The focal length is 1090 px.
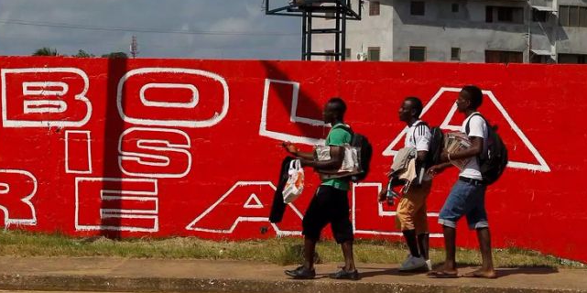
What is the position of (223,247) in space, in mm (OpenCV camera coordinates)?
(-715, 1040, 11157)

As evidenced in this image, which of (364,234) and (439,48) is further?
(439,48)

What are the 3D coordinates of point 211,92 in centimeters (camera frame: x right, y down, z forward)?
(-86, -56, 1139)

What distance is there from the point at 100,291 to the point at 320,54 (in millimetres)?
14005

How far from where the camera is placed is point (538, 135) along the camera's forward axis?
1112 centimetres

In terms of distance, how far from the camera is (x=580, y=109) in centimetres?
1105

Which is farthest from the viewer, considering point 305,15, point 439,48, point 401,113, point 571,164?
point 439,48

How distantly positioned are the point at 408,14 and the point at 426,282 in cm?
4960

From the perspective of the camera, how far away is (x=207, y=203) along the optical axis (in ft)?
37.7

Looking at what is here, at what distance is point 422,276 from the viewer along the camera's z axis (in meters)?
9.55

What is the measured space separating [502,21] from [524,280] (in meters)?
52.6

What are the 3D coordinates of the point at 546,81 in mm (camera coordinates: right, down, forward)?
(2552, -652, 11083)

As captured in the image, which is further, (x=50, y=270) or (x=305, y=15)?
(x=305, y=15)

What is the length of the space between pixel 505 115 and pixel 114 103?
13.3 feet

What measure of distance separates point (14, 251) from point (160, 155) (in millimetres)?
1938

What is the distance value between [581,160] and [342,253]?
8.58 feet

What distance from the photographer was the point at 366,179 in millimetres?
11360

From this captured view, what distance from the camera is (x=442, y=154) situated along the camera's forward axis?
30.1 ft

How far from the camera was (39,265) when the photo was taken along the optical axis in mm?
9765

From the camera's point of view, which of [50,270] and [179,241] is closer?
[50,270]

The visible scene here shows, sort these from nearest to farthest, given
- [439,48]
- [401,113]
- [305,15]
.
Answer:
[401,113] → [305,15] → [439,48]

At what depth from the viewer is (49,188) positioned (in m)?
11.6

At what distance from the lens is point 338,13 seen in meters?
23.2
